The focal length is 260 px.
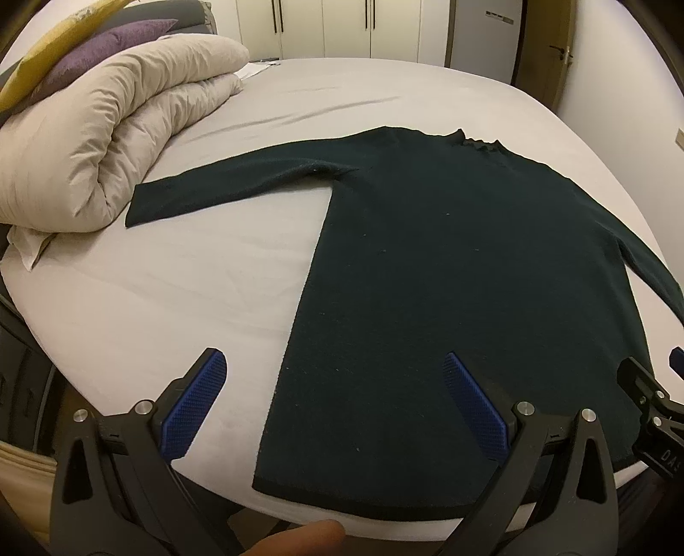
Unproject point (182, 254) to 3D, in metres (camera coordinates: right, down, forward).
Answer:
(-0.213, -0.048, 0.306)

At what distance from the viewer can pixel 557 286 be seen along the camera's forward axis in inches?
9.84

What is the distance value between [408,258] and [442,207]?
0.104m

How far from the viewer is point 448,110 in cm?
55.1

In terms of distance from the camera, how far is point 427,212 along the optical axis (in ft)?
1.014

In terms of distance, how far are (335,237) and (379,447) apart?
0.221 metres

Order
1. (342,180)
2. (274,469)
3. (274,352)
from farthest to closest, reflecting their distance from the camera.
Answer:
(342,180)
(274,352)
(274,469)

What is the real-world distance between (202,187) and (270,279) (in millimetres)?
229

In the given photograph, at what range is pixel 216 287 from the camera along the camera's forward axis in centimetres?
27.6

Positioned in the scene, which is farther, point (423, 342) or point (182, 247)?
point (182, 247)

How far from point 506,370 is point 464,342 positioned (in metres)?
0.051

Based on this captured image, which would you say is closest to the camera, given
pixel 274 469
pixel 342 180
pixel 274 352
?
pixel 274 469

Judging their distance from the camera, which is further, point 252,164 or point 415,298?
point 252,164

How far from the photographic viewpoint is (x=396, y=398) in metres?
0.200

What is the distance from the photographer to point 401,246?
0.283 meters

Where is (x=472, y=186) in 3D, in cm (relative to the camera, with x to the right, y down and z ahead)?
(19.9, -15.7, 34.2)

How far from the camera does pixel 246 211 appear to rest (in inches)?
13.45

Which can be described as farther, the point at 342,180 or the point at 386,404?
the point at 342,180

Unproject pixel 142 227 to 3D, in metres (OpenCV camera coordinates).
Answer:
(-0.334, -0.105, 0.341)

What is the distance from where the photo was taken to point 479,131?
488 millimetres

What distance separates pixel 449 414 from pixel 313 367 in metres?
0.122

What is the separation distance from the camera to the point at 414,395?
20.0cm

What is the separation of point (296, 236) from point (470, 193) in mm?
255
